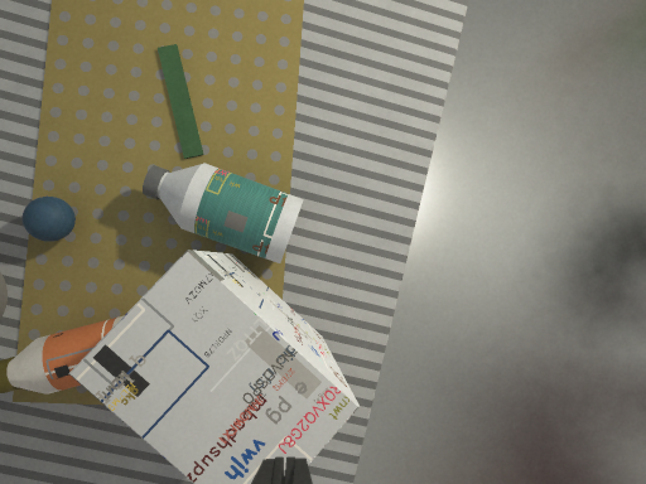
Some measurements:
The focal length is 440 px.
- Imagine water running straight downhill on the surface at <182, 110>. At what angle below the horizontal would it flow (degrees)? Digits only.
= 0
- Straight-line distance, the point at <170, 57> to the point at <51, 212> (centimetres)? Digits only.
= 19.4
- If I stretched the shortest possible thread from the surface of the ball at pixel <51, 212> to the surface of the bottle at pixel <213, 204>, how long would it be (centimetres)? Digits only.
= 7.2
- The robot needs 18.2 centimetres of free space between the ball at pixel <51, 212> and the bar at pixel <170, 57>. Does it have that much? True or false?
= False
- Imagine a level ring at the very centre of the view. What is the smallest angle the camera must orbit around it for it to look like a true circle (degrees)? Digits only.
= 6
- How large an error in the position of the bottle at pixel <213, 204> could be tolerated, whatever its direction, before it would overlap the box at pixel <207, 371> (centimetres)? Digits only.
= 0.7
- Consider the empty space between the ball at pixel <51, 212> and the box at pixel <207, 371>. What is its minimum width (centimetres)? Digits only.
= 12.5
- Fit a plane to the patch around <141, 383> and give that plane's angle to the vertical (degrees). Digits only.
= 90
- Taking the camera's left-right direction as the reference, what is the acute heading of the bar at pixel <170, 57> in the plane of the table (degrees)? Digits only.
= 76
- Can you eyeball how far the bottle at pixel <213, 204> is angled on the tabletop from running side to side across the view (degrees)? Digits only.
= 20
